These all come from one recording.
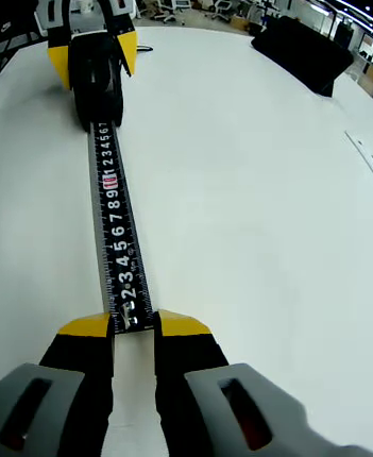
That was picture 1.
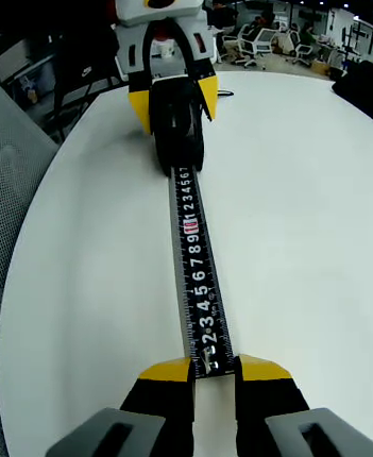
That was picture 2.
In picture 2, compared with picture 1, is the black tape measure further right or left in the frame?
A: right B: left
A
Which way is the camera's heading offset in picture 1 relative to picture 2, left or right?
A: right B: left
A
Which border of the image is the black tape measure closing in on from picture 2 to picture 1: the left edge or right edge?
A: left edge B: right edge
A
